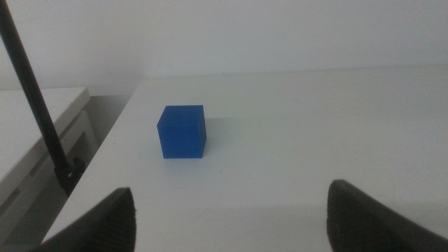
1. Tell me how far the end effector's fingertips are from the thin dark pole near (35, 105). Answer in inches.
15.4 inches
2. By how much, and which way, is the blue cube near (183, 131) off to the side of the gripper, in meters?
0.051 meters to the left
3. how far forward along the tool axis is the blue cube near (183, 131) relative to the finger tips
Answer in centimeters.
24.1 centimeters
